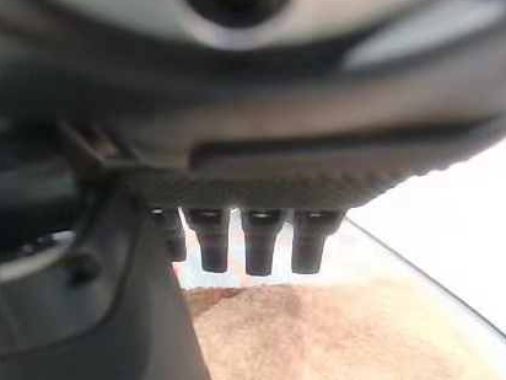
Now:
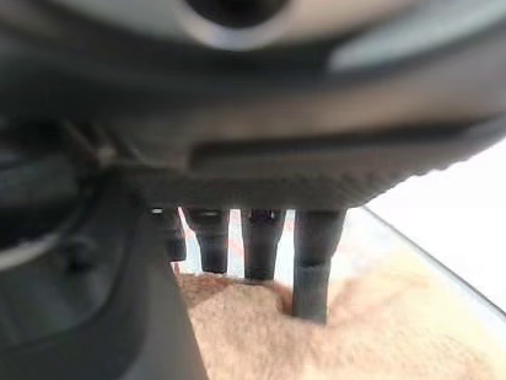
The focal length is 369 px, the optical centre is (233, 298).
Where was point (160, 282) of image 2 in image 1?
on the gripper
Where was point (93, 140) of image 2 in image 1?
on the gripper
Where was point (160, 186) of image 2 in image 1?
on the gripper
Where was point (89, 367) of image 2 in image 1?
on the gripper
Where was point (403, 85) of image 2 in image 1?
on the gripper
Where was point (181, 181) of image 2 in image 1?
on the gripper
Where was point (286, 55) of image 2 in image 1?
on the gripper
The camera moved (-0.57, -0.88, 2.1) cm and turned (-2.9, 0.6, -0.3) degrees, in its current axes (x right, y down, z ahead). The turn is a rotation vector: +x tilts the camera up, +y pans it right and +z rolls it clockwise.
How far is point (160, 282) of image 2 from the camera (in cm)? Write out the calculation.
Match in image 1: it moves with the camera, so can't triangulate
Estimated depth ≈ 6.7 cm
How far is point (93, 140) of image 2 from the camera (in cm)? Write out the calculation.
Match in image 1: it moves with the camera, so can't triangulate
Estimated depth ≈ 5.3 cm
